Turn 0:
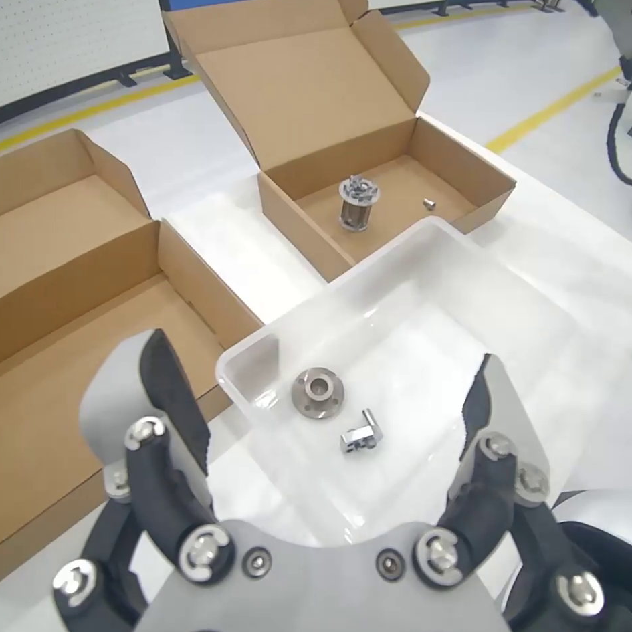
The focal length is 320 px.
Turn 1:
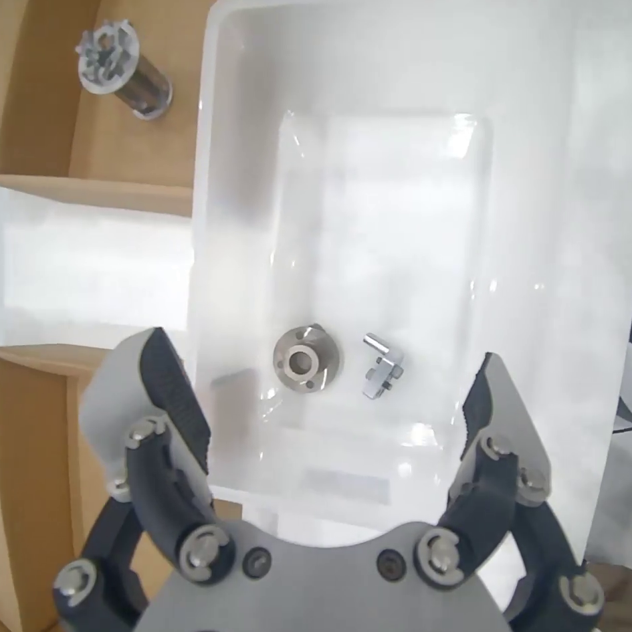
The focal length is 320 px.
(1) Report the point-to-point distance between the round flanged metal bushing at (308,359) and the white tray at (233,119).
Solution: 0.174 m
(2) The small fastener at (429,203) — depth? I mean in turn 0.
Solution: 0.503 m
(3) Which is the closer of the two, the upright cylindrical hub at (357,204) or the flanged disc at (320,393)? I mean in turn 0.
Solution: the flanged disc
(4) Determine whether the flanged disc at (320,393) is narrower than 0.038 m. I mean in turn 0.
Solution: no
